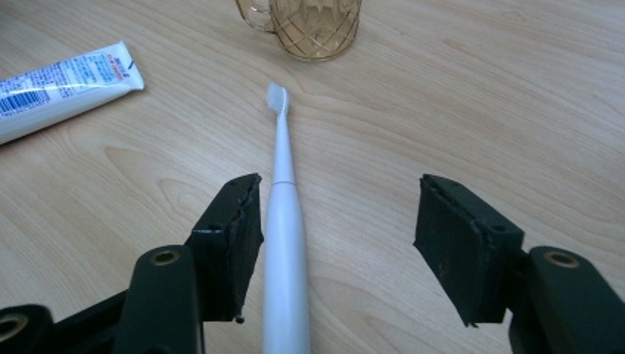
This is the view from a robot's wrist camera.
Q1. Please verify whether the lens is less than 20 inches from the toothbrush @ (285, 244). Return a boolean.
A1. True

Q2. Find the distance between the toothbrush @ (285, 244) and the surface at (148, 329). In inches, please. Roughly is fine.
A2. 5

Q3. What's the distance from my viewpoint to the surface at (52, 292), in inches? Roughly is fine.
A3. 8

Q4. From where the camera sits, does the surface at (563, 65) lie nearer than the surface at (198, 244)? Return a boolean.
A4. False

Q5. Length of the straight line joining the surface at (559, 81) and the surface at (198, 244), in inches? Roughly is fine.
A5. 11

